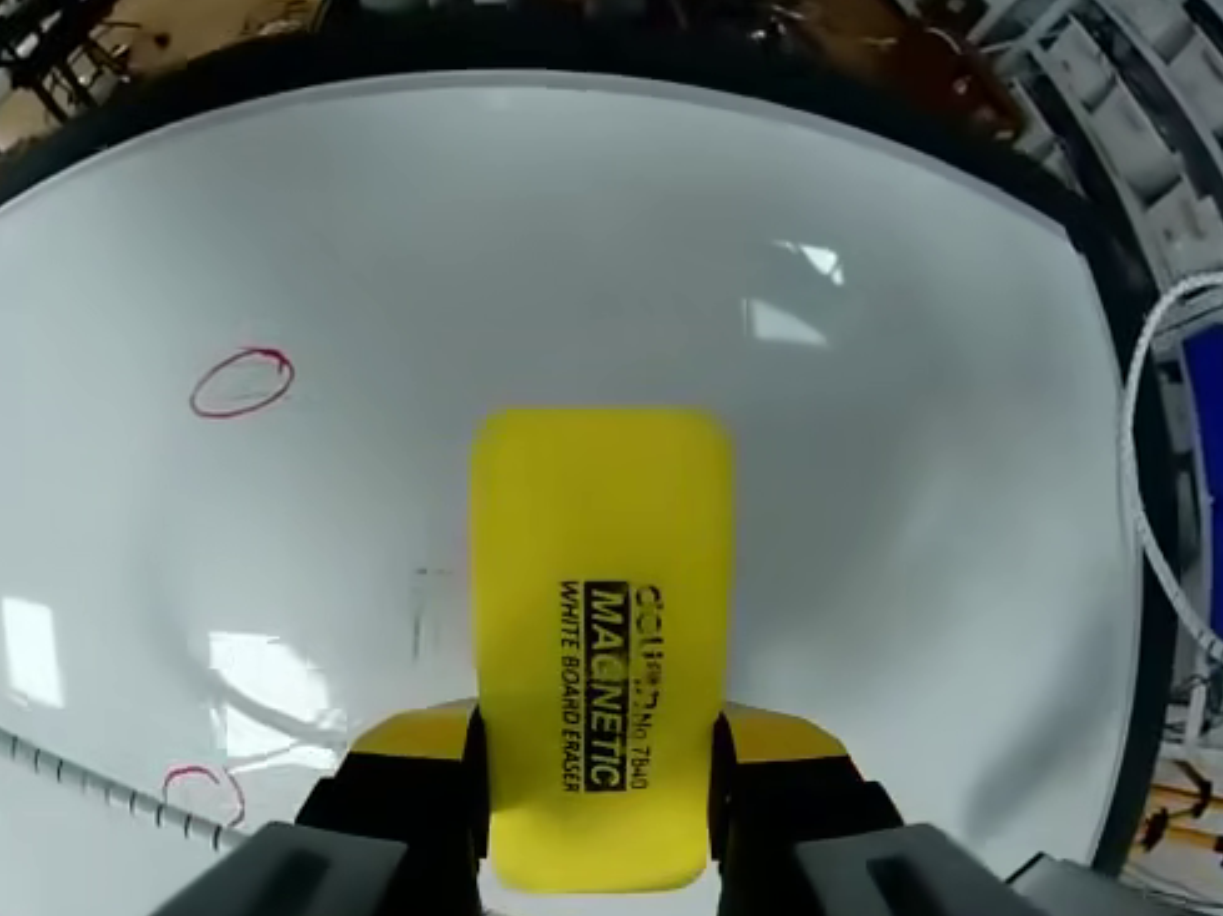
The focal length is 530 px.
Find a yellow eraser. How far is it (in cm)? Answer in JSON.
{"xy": [600, 507], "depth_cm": 9.8}
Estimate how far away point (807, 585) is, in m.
0.171
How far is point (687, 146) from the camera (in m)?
0.191
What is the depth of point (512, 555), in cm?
9.5
